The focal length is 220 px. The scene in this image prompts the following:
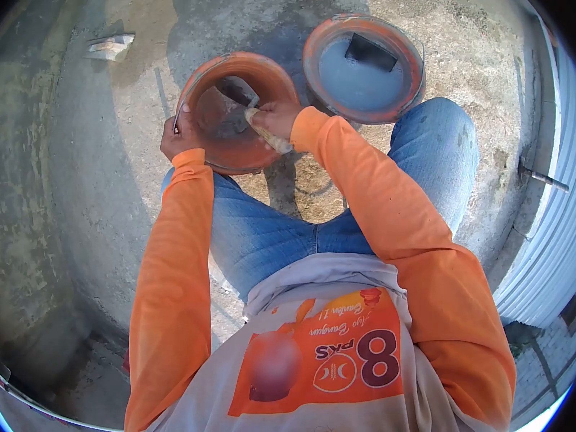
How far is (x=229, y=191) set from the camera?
0.397 m

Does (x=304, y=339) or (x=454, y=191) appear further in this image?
(x=454, y=191)

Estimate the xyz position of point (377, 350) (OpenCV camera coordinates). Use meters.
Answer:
(0.081, 0.116, 0.156)

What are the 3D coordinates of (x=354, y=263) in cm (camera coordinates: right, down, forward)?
(9.4, 6.7, 29.8)

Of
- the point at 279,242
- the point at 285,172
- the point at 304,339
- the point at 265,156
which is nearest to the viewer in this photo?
the point at 304,339

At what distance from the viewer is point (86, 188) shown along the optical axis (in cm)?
69.2

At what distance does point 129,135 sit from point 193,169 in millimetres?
531

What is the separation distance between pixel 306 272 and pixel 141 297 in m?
0.233

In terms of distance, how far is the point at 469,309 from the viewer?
13.6cm

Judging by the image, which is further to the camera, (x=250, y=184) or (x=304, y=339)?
(x=250, y=184)

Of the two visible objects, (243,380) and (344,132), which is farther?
(344,132)

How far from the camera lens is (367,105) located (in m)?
0.424

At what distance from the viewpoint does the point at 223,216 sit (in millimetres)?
376

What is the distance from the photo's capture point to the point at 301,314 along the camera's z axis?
0.816 ft

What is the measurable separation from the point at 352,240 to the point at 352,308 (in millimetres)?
130

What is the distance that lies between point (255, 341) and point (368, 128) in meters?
0.544

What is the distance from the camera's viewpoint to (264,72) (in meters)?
0.380

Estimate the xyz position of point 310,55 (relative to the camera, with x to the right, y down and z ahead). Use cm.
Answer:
(4.9, -31.2, 34.8)

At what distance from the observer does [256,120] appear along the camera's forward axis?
0.992 feet

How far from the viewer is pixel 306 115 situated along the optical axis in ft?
0.855

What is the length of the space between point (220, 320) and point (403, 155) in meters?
0.924

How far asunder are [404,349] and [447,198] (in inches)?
8.53

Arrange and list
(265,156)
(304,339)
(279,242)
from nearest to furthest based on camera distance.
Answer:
(304,339)
(279,242)
(265,156)
